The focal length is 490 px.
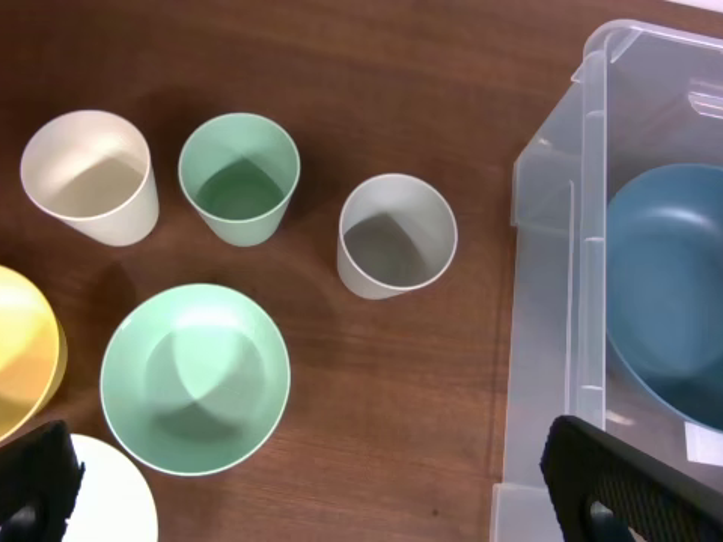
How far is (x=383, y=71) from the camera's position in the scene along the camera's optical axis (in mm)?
449

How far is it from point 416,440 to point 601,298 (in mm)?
170

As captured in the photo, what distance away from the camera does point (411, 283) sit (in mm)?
376

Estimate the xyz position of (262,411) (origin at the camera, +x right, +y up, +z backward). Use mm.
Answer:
(-70, -99, -338)

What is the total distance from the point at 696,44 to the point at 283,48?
0.307m

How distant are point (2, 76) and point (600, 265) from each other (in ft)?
1.555

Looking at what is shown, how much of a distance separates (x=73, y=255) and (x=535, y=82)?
17.09 inches

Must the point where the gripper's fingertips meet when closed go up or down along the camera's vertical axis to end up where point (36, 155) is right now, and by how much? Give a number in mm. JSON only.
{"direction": "up", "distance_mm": 108}

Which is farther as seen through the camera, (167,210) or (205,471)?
(167,210)

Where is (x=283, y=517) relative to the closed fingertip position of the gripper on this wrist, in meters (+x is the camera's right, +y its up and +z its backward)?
(-0.044, -0.137, -0.240)

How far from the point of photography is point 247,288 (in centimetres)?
37.3

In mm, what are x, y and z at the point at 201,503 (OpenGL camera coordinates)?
(-111, -161, -327)

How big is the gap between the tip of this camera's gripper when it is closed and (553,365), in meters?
0.257

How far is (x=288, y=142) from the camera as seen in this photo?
1.050ft

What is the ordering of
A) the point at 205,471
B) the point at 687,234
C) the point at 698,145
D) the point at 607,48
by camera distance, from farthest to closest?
the point at 687,234, the point at 698,145, the point at 607,48, the point at 205,471

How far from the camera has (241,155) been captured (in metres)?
0.358

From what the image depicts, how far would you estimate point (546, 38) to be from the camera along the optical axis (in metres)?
0.491

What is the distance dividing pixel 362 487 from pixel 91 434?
19.5cm

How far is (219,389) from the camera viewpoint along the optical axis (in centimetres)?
34.7

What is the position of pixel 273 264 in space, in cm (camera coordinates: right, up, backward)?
(-7.0, 0.5, -38.2)

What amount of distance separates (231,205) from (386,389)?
0.614 ft

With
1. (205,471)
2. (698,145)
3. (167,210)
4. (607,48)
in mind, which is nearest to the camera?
(205,471)

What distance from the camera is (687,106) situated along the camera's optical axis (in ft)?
1.213

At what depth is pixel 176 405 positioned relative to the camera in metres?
0.338

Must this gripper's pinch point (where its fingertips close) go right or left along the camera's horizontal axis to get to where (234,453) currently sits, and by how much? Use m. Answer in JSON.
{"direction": "left", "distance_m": 0.073}

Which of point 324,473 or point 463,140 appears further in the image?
point 463,140

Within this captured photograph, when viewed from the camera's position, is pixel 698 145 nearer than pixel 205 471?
No
